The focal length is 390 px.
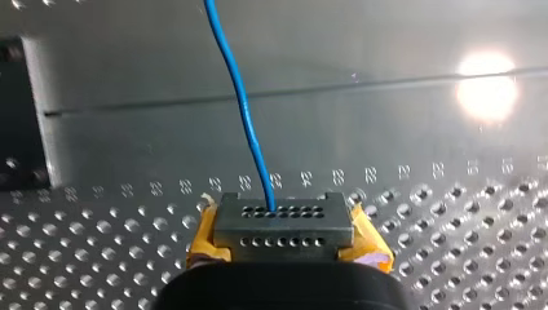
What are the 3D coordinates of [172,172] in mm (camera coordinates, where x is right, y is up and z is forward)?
(-68, -4, 255)

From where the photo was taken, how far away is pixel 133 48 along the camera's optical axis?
241 mm

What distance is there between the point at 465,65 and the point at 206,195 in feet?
0.576

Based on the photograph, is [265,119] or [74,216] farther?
[74,216]

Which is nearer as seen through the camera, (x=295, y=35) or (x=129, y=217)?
(x=295, y=35)

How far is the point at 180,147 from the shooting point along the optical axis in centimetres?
25.1

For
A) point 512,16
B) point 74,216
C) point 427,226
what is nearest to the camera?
point 512,16

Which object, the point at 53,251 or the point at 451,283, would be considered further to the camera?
the point at 53,251

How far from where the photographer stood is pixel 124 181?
260 millimetres

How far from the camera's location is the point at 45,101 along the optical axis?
0.254 m

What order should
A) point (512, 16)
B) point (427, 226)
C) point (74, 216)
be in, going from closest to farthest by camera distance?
point (512, 16) < point (427, 226) < point (74, 216)

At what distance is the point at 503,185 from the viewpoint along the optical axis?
23.7cm

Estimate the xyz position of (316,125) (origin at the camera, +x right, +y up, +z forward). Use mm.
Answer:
(25, 25, 240)

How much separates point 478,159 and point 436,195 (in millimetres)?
33

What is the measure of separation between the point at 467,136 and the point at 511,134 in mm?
25

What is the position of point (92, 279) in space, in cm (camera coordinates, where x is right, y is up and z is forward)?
(-13.0, -8.1, 27.8)

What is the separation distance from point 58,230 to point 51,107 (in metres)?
0.085

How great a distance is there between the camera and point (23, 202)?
27.0cm

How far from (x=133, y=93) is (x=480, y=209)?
0.228 metres

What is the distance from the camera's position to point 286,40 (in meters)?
0.232

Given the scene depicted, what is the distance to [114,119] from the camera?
0.252 metres

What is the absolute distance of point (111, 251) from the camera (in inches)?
10.69

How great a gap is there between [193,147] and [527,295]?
23.5cm
